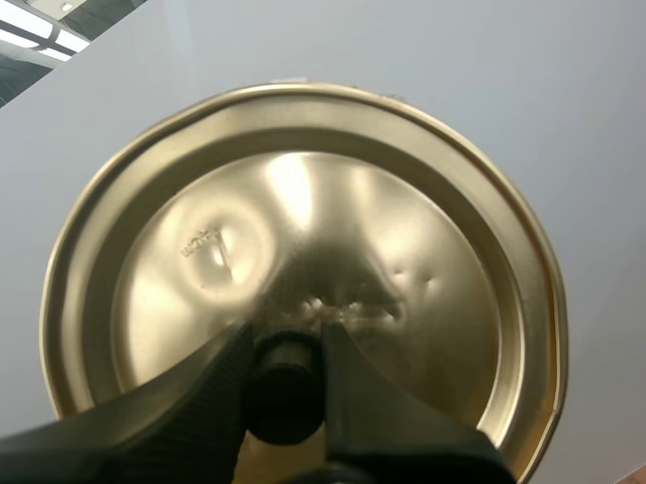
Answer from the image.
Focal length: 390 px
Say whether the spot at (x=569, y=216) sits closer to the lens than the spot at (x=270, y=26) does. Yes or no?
no
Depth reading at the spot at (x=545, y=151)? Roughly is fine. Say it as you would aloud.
fifteen inches
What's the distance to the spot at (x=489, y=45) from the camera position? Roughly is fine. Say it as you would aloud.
thirteen inches
